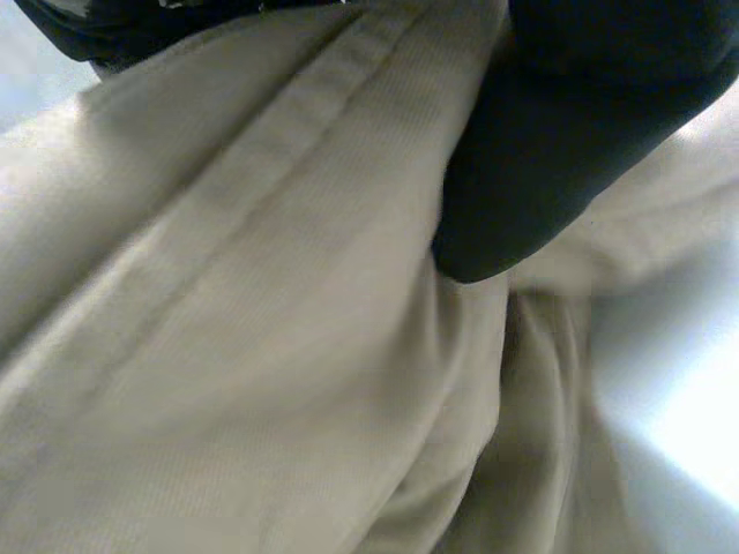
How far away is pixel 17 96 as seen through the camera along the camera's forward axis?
1.399ft

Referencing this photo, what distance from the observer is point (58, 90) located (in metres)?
0.432

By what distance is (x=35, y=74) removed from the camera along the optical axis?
427 mm
